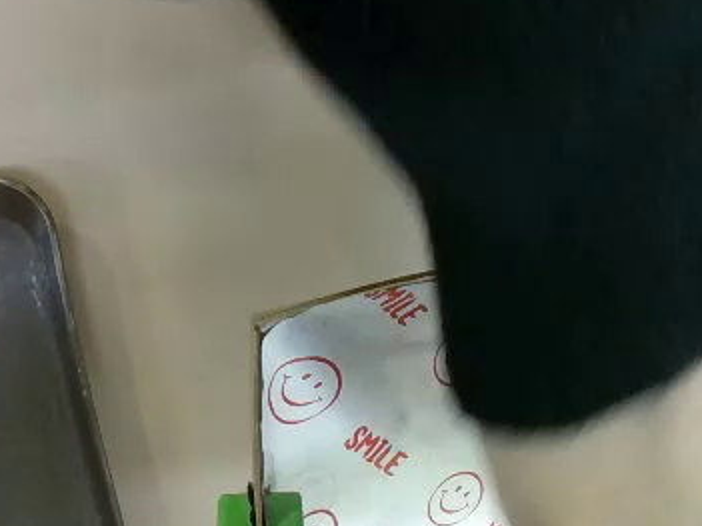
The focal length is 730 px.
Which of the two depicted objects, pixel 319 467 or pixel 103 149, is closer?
pixel 319 467

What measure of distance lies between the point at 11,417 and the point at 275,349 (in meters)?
0.267

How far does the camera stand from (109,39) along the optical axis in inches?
13.12

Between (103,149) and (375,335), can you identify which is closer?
(375,335)

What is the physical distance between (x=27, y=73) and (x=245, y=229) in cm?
13.7

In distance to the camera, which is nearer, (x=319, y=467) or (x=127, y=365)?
(x=319, y=467)

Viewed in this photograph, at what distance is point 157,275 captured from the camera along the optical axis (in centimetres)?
35.3

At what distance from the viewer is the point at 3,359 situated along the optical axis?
1.120 ft

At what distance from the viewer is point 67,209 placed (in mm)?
341

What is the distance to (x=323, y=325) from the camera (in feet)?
0.488

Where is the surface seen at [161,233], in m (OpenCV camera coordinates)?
(-0.094, -0.015, 0.351)

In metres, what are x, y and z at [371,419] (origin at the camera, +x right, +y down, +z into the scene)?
(0.005, 0.034, 0.158)

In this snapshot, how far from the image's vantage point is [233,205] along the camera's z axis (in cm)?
35.5

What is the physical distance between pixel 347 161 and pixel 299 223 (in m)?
0.039

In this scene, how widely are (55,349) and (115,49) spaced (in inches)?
6.09

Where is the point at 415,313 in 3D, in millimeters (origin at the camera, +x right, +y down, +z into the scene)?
(14, 11, 159)

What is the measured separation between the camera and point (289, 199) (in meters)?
0.359

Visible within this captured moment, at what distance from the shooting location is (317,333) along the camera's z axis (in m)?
0.148

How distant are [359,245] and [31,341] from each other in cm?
17.5

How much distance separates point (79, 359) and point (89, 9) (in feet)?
0.581

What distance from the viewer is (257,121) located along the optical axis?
0.351 metres
